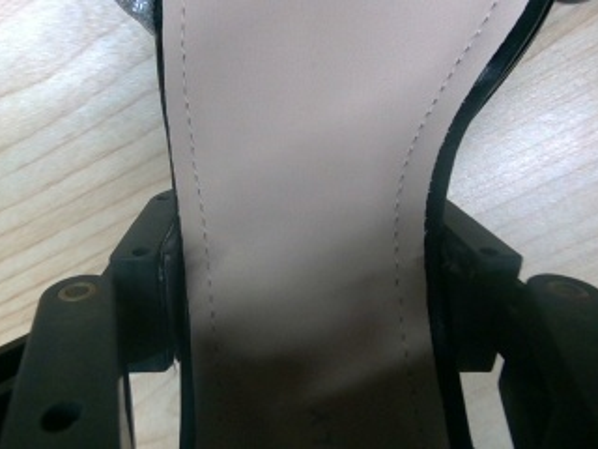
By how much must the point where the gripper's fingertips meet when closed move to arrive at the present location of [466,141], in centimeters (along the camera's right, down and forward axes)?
(4.8, -2.6, 1.0)

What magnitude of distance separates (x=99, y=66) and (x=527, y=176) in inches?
5.09

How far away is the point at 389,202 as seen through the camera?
0.08 meters

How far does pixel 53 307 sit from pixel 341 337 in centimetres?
5.4

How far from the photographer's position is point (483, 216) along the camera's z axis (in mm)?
127

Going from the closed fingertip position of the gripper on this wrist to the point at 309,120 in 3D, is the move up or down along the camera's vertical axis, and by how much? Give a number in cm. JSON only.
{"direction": "up", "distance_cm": 2.3}

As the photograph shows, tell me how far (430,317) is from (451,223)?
2.1cm

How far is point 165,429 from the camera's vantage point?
136mm

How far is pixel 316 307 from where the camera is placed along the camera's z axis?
83 millimetres

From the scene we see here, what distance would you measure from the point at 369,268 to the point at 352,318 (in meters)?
0.01

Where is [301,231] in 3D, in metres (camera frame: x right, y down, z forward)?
(0.000, 0.001, 0.083)

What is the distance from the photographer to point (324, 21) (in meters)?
0.08

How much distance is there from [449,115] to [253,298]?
52 mm

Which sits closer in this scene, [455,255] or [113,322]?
[113,322]

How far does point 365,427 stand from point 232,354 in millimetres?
31

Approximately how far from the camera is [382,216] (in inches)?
3.28

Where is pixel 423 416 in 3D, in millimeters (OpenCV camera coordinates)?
(25, 39, 84)

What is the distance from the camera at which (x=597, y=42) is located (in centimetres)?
11.9

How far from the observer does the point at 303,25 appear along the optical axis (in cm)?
7.9

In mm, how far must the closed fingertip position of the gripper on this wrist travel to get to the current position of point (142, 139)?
54

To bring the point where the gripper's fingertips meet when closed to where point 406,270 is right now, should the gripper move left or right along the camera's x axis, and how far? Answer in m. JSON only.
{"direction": "right", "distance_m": 0.021}

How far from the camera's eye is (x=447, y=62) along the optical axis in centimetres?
7.9

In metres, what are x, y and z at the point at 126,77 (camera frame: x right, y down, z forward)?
(-0.050, -0.042, 0.113)
